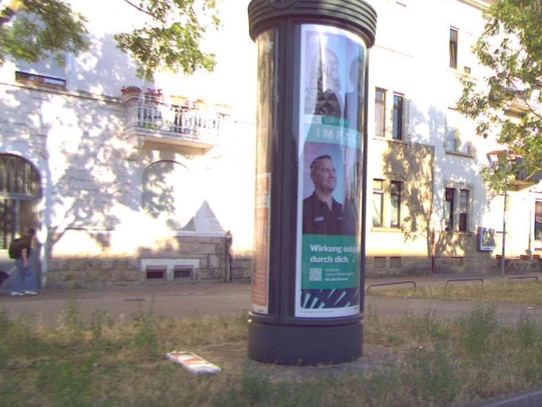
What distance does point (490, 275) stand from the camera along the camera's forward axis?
2168cm

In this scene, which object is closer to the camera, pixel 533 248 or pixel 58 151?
pixel 58 151

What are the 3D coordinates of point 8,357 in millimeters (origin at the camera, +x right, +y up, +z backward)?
(-2629, -1517, -6126)

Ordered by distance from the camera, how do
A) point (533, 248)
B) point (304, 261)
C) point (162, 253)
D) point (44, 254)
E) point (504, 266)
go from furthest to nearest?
point (533, 248) > point (504, 266) > point (162, 253) > point (44, 254) > point (304, 261)

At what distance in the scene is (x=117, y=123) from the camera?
1671 centimetres

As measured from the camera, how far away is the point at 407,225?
21.7m

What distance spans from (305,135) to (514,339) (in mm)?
4177

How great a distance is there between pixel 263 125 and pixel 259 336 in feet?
8.19

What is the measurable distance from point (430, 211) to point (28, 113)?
1443 centimetres

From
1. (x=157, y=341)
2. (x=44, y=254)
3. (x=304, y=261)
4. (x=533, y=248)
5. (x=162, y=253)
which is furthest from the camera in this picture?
(x=533, y=248)

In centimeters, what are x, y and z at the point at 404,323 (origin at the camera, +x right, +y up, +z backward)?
(226, -196, -921)

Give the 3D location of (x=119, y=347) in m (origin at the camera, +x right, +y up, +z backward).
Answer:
(-1.87, -1.75, -7.33)

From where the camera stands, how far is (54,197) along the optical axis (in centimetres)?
1587

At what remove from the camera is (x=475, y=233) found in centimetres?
2399

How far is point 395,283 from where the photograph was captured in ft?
58.6

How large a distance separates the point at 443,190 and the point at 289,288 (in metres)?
17.8

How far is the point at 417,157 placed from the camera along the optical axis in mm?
22121

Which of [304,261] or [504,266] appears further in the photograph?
[504,266]

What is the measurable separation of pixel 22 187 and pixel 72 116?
7.20ft

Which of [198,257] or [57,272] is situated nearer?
[57,272]

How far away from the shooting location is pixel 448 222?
23.7 m

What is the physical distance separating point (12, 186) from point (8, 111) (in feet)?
5.89

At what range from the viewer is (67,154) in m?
16.0
